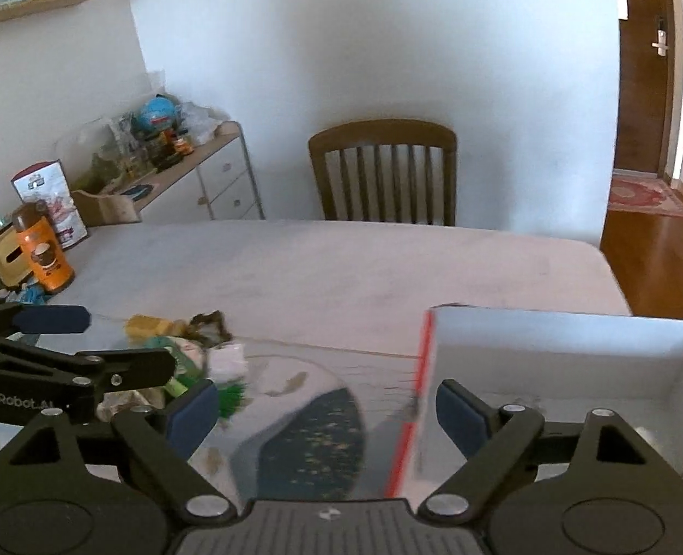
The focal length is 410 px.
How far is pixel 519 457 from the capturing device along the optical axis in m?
0.068

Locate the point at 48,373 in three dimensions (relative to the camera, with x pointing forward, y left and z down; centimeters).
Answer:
(11.5, 10.4, 3.4)

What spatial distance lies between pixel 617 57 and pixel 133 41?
5.412 feet

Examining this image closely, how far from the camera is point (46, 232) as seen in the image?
25.71 inches

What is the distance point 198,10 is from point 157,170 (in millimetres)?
605

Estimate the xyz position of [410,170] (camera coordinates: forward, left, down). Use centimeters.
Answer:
(121.1, -21.3, -32.8)

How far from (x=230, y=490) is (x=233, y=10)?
1.363 m

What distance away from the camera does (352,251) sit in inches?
25.37

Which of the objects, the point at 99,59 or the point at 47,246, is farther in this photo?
the point at 99,59

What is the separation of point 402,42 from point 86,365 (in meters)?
1.234

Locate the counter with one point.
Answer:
(332,273)

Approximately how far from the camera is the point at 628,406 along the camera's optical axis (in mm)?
332

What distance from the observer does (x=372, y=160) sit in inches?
49.04

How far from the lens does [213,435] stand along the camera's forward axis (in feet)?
1.298

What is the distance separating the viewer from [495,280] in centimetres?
53.6

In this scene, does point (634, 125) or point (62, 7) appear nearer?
point (62, 7)

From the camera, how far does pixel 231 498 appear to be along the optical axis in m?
0.332

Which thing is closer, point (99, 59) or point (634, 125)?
point (99, 59)
